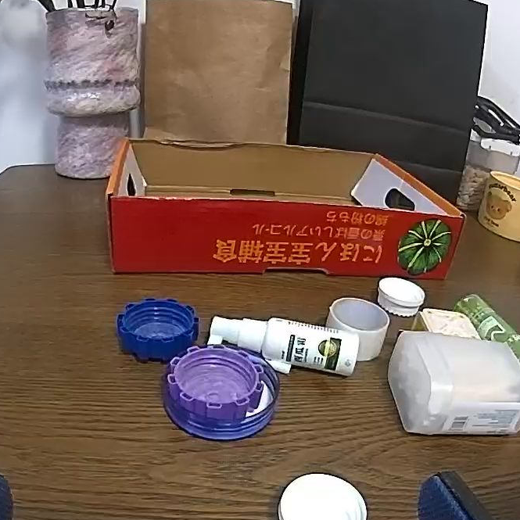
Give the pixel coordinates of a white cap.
(323, 514)
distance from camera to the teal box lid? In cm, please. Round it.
Not in the image
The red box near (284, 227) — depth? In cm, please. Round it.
39 cm
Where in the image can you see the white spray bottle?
(288, 345)
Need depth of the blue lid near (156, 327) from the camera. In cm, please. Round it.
32 cm
